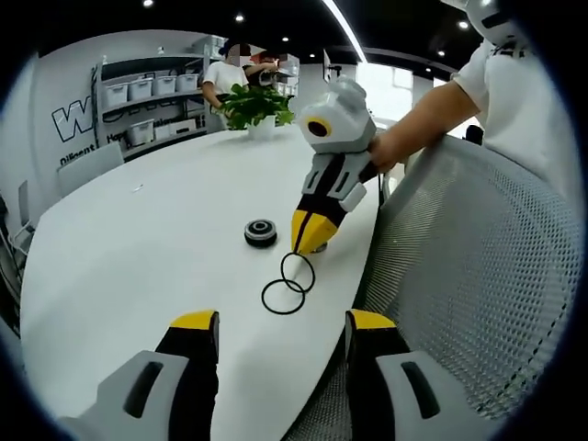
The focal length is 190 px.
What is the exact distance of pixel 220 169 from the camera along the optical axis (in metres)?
0.519

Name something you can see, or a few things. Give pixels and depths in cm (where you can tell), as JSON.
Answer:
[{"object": "grey mesh chair", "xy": [460, 275]}, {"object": "metal wheel", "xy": [261, 232], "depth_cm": 24.7}, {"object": "potted plant", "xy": [254, 106], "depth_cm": 76.9}]

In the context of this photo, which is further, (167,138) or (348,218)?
(167,138)

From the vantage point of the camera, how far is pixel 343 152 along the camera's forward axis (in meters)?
0.211

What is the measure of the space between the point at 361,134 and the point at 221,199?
0.929 feet

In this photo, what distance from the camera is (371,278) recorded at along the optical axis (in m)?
0.223

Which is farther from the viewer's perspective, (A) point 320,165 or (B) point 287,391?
(A) point 320,165

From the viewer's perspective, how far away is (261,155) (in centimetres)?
63.7

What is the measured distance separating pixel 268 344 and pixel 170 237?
0.222 m

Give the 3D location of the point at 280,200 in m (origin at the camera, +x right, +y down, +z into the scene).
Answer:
(-0.018, -0.045, 0.361)

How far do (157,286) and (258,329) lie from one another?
135 millimetres

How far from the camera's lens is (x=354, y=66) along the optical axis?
3.731m

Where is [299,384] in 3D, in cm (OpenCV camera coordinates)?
(0.7, 12.5, 11.4)

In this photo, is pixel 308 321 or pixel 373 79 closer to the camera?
pixel 308 321

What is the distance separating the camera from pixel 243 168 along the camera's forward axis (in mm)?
523

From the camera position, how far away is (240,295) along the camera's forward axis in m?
0.188

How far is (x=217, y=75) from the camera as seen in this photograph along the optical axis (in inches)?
50.70

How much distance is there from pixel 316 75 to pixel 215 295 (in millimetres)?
5802
